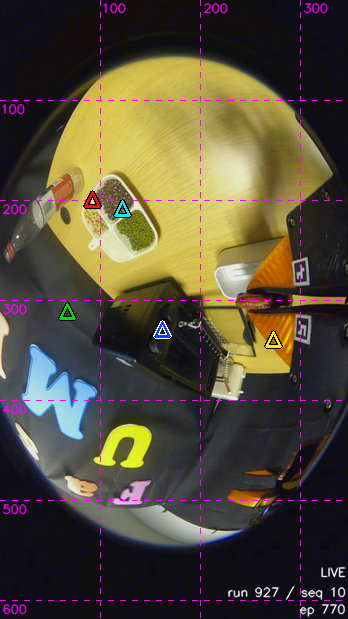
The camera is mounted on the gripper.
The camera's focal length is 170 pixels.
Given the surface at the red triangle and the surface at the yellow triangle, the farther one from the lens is the surface at the red triangle.
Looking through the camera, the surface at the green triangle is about 16.0 in away.
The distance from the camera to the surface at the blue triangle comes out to 11.7 in.
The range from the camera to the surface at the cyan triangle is 7.9 in.
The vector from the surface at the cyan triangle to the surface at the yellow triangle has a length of 10.4 in.
